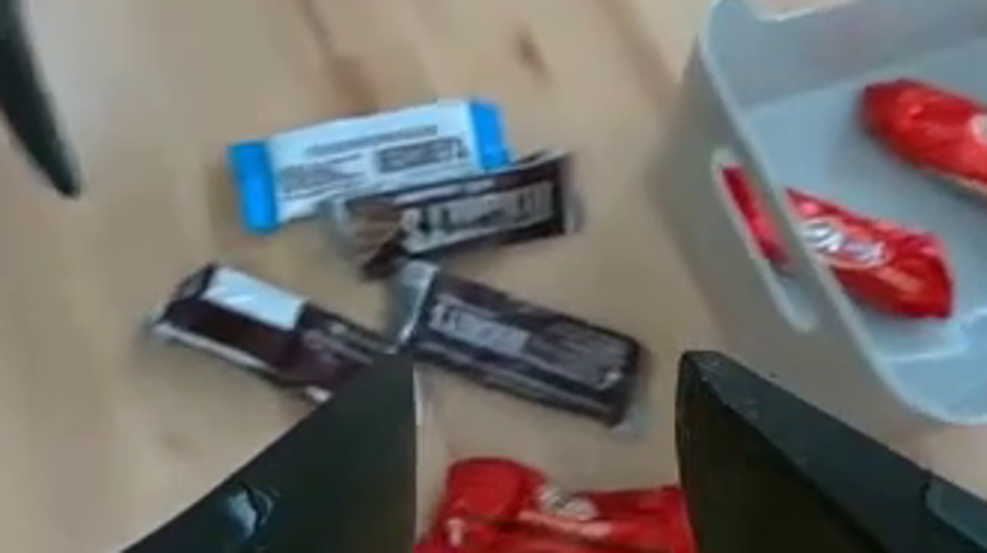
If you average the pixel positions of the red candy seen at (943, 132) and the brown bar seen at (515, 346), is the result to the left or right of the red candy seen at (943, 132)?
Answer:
left
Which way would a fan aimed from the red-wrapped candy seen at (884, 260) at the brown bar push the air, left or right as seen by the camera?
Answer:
left
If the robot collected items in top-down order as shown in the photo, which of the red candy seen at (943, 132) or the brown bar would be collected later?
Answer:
the brown bar
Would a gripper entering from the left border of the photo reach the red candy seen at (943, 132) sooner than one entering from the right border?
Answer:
no
